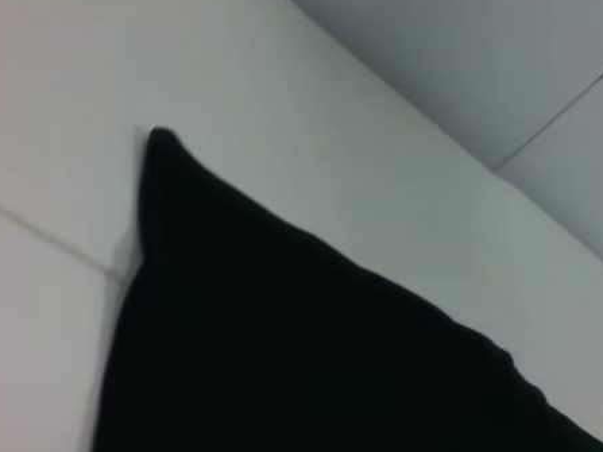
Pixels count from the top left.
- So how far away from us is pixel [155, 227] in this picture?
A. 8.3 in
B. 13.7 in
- B
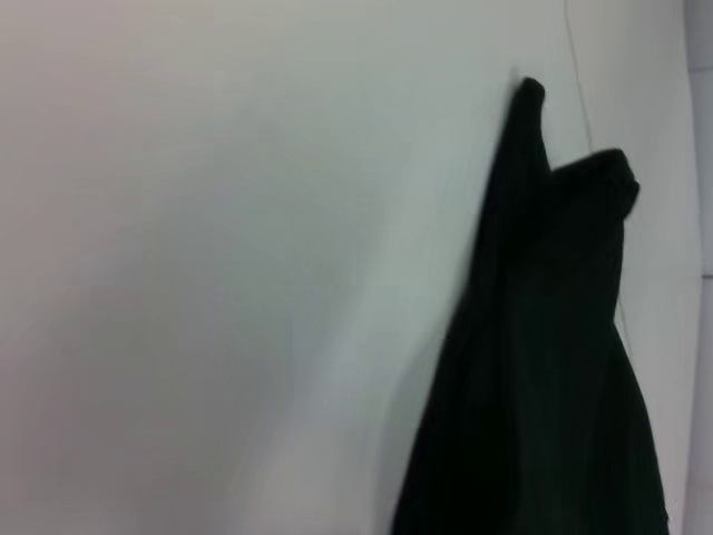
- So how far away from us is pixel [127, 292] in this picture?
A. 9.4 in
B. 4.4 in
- B
